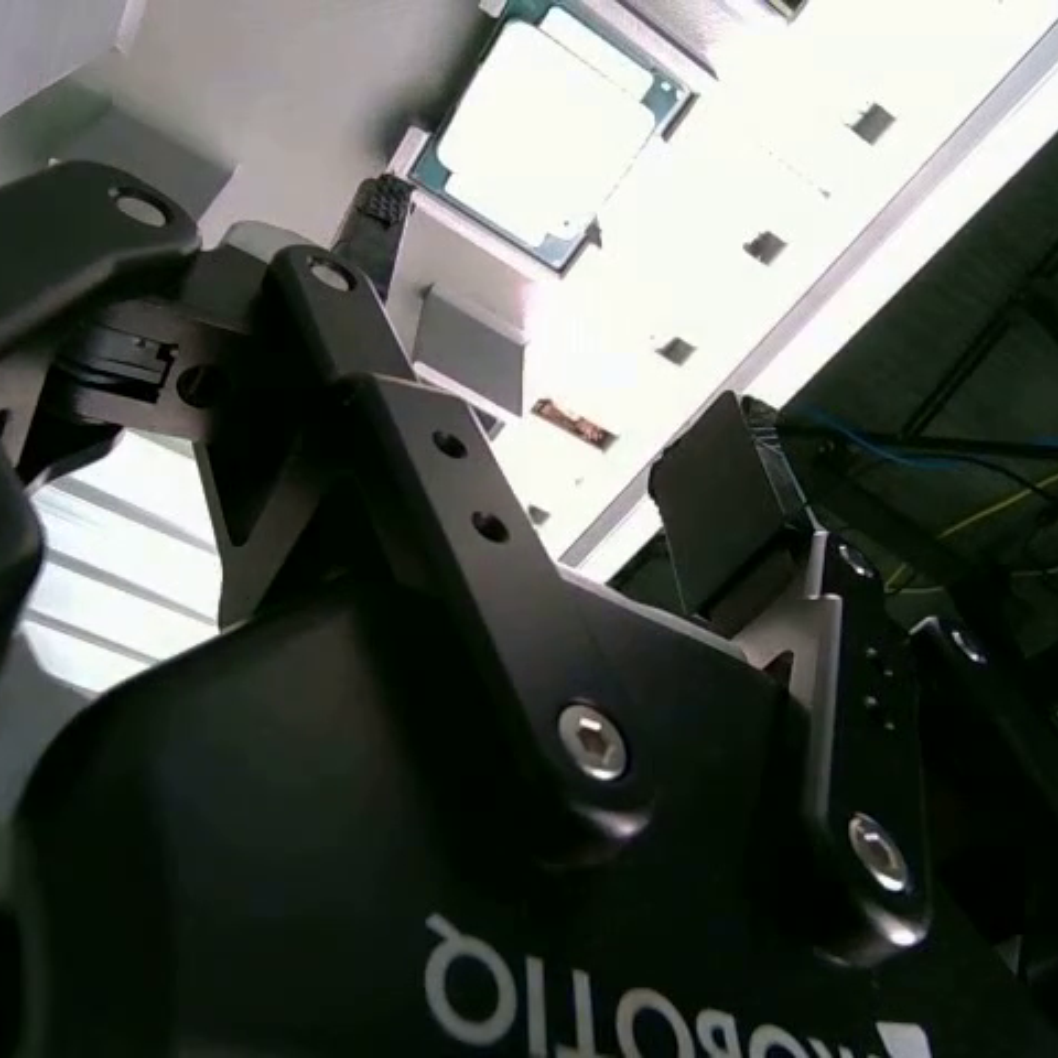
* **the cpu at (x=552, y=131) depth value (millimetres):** 211
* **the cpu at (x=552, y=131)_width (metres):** 0.043
